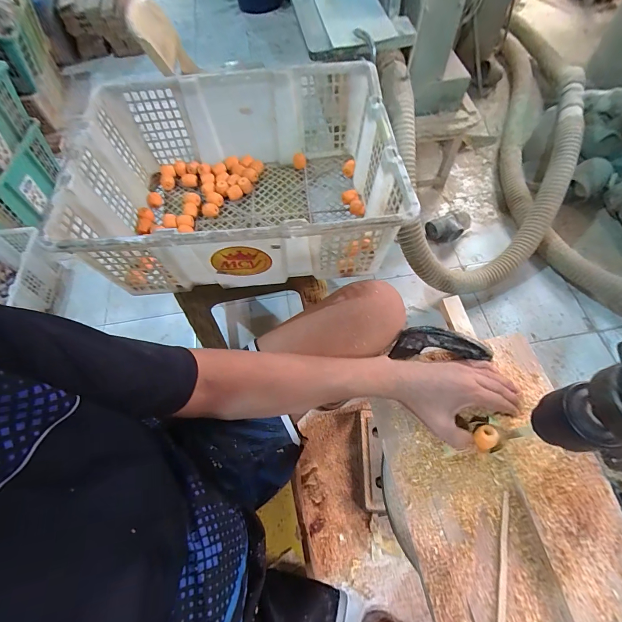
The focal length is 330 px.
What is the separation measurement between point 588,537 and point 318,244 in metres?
0.452

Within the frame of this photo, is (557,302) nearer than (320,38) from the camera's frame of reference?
No

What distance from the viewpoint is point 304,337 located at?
17.34 inches

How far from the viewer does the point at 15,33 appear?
1186 mm

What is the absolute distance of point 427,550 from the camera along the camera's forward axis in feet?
1.213

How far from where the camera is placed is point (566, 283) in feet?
3.367

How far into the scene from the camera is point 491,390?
15.42 inches

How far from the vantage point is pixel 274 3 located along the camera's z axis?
1873 millimetres

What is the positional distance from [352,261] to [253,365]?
0.768 feet

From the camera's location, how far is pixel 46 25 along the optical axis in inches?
63.30

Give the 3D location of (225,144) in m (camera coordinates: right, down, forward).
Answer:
(-0.169, -0.328, 0.647)

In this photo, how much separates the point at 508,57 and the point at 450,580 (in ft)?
6.293

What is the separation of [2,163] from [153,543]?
1331 millimetres

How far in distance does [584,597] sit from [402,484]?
194 mm

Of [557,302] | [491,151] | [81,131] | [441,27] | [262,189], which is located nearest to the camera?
[81,131]

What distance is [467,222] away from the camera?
1.109m

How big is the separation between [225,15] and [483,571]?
2.763 m

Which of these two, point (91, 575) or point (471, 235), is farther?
point (471, 235)

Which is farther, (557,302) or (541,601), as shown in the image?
(557,302)

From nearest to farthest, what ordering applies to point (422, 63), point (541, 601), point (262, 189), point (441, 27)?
point (541, 601) < point (262, 189) < point (441, 27) < point (422, 63)

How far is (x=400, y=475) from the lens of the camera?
0.402m

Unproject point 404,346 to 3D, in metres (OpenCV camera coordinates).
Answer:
(0.142, 0.054, 0.499)

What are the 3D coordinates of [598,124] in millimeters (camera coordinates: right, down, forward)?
(1065, -692, 1218)
